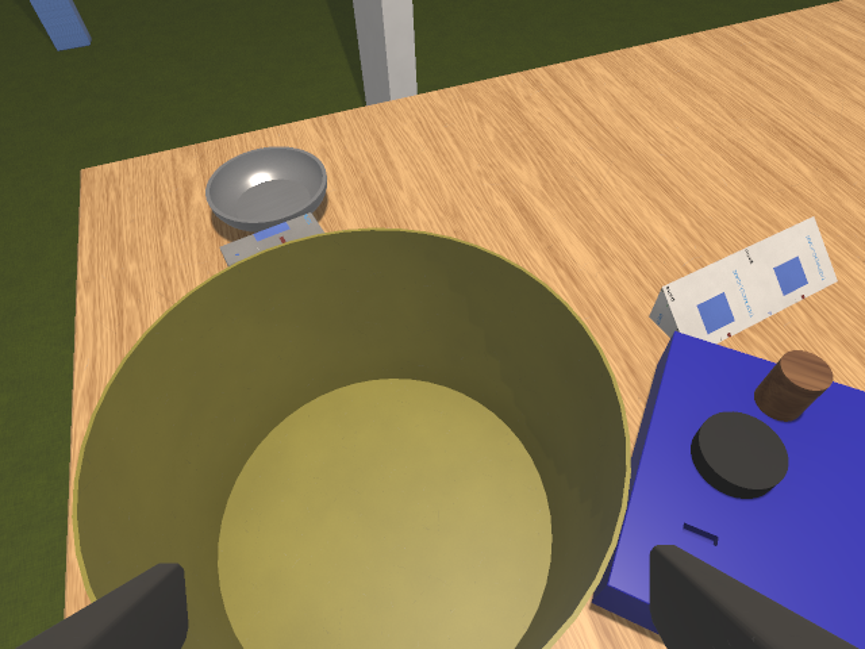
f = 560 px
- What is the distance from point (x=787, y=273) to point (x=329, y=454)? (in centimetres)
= 36.1
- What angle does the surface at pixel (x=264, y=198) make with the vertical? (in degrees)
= 90
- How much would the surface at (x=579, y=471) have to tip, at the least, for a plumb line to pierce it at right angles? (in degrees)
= 85
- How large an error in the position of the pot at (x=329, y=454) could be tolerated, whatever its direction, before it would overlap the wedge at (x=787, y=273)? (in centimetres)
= 13.7
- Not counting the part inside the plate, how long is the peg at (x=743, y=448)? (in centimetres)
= 1.3
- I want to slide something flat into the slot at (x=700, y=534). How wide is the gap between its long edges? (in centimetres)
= 0.5
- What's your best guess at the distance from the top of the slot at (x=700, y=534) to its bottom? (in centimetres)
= 0.7
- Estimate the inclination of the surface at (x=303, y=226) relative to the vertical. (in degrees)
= 90
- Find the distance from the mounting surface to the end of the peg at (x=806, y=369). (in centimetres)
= 3.4
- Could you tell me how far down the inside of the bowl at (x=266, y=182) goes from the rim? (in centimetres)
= 2.3
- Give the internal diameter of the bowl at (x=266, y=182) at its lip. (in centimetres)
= 9.7
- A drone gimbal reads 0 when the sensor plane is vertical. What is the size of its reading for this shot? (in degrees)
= 52
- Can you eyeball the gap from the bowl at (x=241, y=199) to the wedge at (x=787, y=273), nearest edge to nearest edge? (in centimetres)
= 28.0
